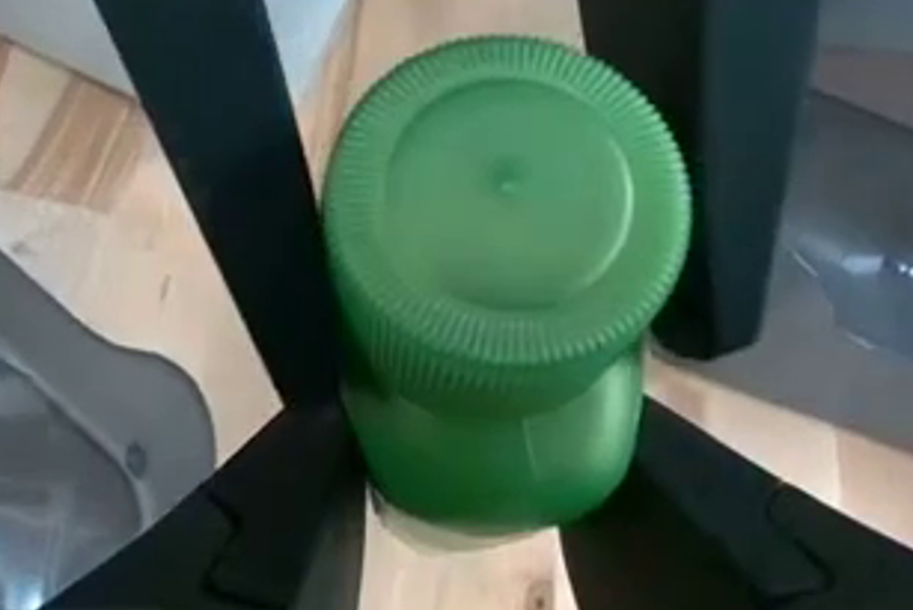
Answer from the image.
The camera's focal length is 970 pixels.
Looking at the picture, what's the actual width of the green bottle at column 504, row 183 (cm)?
Close to 2.0 centimetres.
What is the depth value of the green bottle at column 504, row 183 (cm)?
Close to 5.9 centimetres.
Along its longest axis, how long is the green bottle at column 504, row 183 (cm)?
Best guess, 3.7 centimetres.
